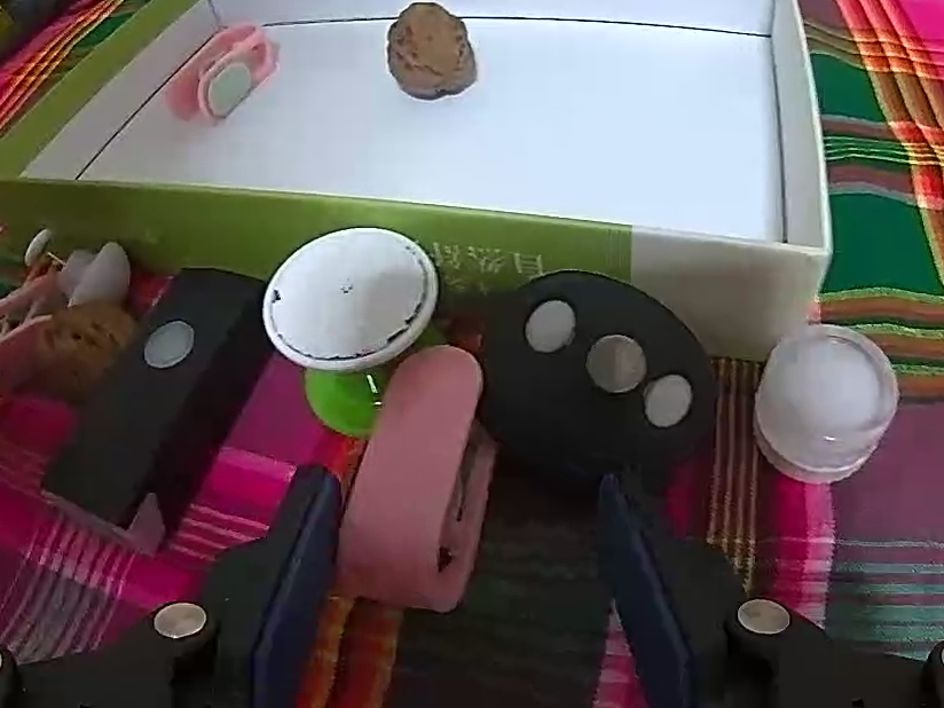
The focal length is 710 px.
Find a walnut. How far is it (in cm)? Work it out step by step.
Location: (431, 52)
Endpoints: (387, 64), (469, 38)
Apparent size = √((469 - 387)² + (64 - 38)²) = 86 px
Real size ≈ 2.7 cm
Distance = focal length × real size / apparent size = 710 × 2.7 / 86 = 22.3 cm
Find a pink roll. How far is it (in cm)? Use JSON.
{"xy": [417, 490], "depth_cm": 11.4}
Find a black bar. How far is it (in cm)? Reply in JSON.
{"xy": [165, 410], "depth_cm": 13.5}
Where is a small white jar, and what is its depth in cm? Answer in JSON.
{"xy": [826, 401], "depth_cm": 11.8}
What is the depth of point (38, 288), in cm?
17.6
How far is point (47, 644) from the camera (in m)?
0.123
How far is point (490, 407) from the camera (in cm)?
13.2
